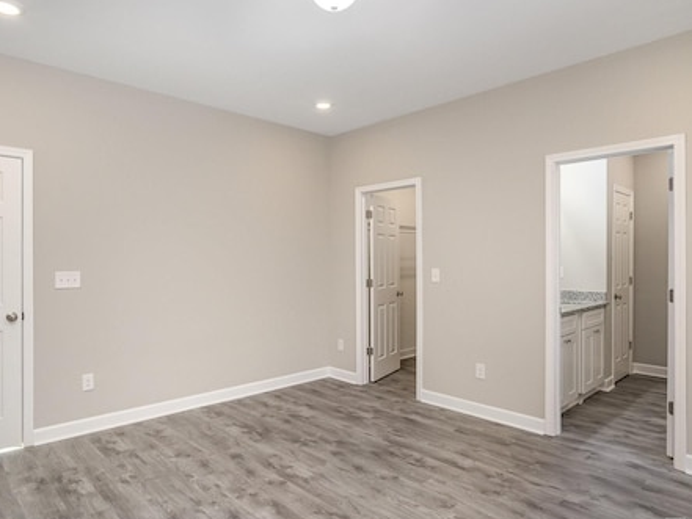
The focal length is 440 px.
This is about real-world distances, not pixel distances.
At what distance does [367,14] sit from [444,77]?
1129mm

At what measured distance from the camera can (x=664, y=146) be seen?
3000mm

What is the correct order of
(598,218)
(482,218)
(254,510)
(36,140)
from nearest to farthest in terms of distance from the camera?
(254,510)
(36,140)
(482,218)
(598,218)

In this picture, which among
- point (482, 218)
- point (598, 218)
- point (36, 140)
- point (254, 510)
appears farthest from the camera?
point (598, 218)

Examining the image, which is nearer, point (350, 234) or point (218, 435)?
point (218, 435)

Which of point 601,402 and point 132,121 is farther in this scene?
point 601,402

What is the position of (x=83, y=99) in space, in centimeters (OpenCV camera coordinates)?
(-205, -125, 339)

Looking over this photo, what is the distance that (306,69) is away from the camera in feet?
11.1

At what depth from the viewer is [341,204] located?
5.12 metres

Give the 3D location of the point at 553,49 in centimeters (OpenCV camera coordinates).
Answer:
(140, -142, 312)

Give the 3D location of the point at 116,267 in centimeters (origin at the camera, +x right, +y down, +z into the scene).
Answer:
(-189, 7, 354)

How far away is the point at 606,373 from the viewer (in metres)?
4.77

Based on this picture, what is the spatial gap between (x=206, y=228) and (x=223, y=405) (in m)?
1.69

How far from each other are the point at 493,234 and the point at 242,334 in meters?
2.56

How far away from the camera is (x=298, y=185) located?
493 cm

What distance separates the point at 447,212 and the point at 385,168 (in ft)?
2.96

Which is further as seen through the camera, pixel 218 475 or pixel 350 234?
pixel 350 234

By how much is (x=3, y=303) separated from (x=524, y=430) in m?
4.04

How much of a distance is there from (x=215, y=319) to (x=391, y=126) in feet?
8.61

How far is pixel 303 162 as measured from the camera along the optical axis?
197 inches

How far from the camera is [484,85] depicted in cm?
375

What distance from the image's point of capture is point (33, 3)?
2447mm

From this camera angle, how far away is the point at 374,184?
476 centimetres
